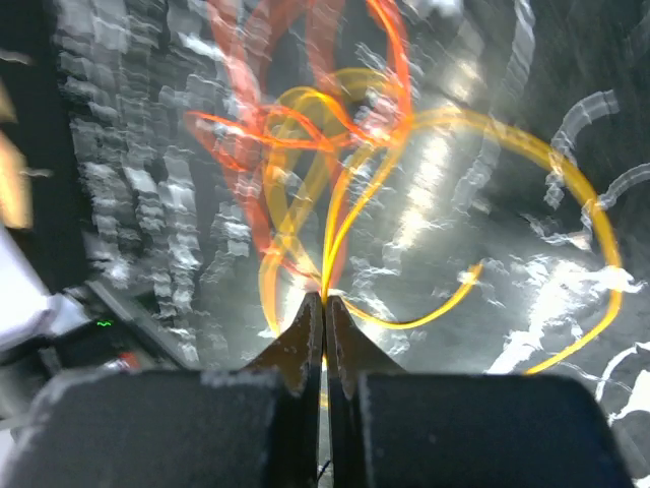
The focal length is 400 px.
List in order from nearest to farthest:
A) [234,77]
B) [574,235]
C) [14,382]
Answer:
[574,235]
[234,77]
[14,382]

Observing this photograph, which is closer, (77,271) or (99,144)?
(99,144)

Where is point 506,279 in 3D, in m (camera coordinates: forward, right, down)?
(0.167, 0.075, 0.013)

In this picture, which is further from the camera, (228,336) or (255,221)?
(228,336)

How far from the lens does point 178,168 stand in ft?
0.956

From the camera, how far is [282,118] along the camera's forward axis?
0.211 m

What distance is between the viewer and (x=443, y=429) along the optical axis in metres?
0.031

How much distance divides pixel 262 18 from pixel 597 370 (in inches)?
8.60

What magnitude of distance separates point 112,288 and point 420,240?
425 mm

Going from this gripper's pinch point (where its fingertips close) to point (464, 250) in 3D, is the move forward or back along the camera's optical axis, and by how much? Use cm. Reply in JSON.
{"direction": "forward", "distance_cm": 2.5}

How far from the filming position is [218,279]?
1.026 ft

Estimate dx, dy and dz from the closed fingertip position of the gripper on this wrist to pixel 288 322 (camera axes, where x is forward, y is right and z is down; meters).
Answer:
(-0.040, -0.009, 0.001)

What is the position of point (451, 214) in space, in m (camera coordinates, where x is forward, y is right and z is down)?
(0.172, 0.053, -0.015)

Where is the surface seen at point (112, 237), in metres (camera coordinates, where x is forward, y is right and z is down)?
(0.418, -0.229, -0.012)

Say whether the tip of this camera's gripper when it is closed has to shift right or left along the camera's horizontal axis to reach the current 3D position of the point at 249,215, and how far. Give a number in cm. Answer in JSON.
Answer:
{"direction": "left", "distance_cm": 5.0}

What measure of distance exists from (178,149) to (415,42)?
191 mm

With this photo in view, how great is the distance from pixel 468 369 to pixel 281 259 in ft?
0.417

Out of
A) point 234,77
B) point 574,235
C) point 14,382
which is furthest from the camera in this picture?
point 14,382

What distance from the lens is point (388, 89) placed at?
169 millimetres

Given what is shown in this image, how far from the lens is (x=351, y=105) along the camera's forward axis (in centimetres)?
18.3

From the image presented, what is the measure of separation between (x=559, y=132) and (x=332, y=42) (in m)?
0.102

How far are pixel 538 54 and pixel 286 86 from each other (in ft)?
0.383

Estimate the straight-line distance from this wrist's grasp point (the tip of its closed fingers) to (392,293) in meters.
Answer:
0.069

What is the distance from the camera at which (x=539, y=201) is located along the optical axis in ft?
0.486

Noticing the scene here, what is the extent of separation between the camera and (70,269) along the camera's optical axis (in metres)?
0.420

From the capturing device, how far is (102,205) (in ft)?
1.325

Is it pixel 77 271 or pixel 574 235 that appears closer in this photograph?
pixel 574 235
